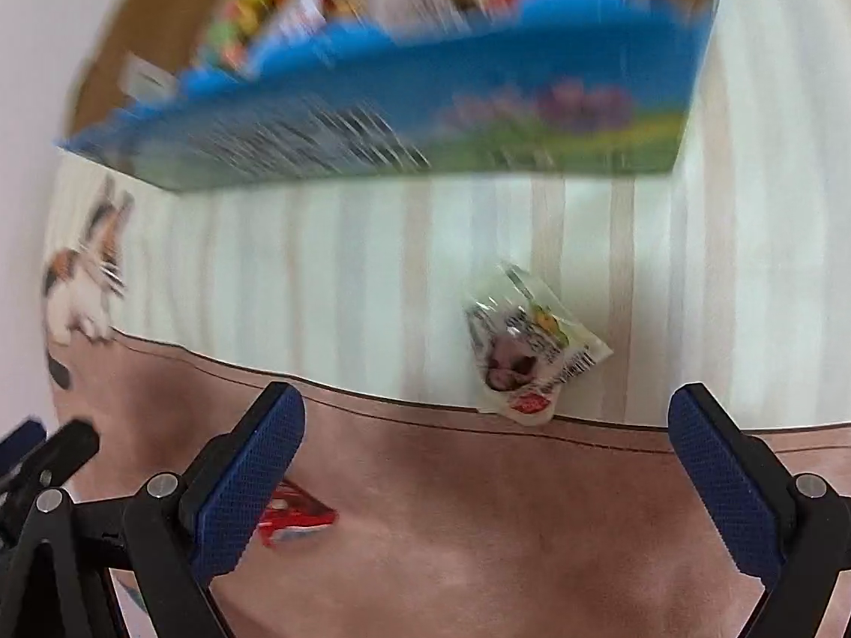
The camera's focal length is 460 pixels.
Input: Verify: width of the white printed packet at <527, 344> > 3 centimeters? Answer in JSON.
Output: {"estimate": true}
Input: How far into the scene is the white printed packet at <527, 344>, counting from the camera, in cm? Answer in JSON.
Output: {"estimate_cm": 23.4}
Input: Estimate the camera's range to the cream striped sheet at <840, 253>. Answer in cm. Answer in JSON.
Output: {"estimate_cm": 18.8}
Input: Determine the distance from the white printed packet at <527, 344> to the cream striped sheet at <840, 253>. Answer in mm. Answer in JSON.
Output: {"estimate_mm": 173}
